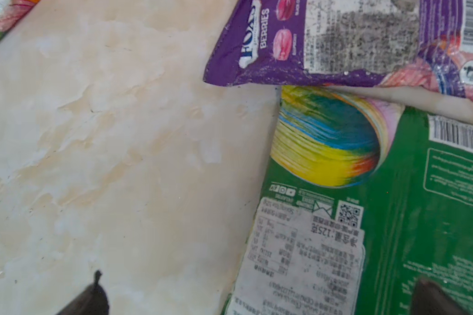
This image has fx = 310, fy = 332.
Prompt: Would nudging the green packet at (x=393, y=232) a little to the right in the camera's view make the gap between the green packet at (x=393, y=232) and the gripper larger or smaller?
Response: larger

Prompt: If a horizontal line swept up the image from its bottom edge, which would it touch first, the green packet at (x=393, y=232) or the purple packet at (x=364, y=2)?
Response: the green packet

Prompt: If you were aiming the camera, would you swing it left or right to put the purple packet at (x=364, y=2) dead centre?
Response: right

